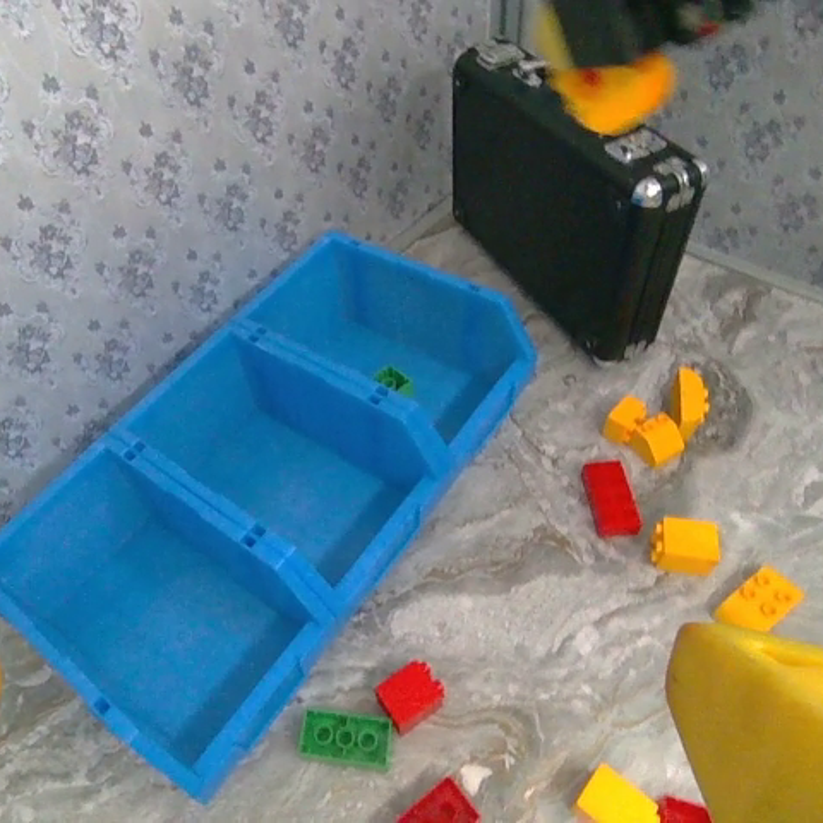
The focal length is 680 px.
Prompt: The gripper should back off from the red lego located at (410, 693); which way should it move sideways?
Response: left

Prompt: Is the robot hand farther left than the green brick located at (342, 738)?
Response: yes

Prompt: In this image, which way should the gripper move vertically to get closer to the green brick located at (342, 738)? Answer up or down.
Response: down

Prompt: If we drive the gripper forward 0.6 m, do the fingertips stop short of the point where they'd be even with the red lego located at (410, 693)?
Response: no

